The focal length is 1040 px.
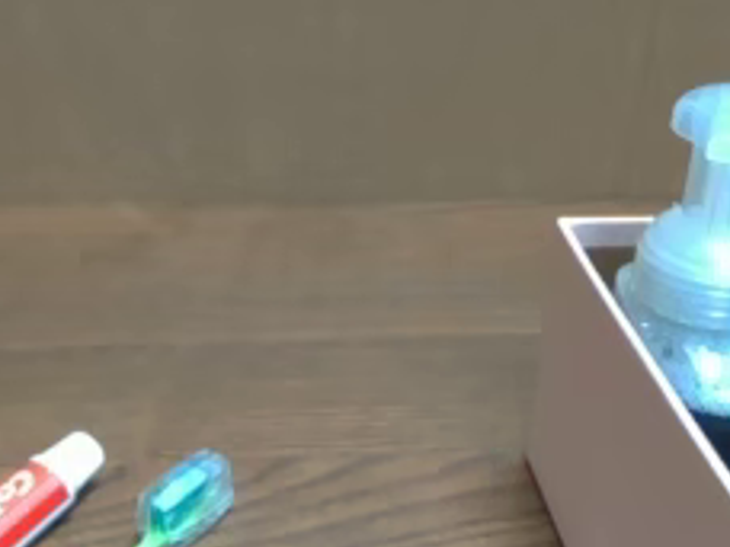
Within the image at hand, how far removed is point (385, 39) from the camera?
58.1 cm

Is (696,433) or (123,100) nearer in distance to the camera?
(696,433)

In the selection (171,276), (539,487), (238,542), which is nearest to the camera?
(238,542)

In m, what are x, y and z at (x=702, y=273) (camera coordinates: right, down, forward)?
(0.090, 0.000, 0.276)

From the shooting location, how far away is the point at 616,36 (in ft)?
1.938

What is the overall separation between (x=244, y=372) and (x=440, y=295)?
0.118 m

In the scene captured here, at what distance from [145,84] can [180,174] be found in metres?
0.056

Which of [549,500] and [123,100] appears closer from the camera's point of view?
[549,500]

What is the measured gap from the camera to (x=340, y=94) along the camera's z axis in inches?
23.40

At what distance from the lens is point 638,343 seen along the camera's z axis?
0.926 feet

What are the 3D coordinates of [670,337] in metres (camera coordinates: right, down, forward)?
(0.084, 0.018, 0.282)

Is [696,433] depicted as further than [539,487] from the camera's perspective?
No

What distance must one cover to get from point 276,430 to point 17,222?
24.8cm

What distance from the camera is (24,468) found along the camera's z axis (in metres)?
0.356

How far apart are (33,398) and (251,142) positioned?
0.224 m

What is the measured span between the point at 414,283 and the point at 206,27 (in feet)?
0.593

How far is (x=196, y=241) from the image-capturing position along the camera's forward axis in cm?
57.0

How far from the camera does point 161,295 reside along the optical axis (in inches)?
20.34

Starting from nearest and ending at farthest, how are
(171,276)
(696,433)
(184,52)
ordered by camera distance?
(696,433)
(171,276)
(184,52)

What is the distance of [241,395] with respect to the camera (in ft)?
1.443

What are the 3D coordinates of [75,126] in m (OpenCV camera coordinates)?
(-0.162, -0.082, 0.591)

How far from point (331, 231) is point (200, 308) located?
111 mm

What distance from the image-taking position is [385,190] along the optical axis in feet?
2.053
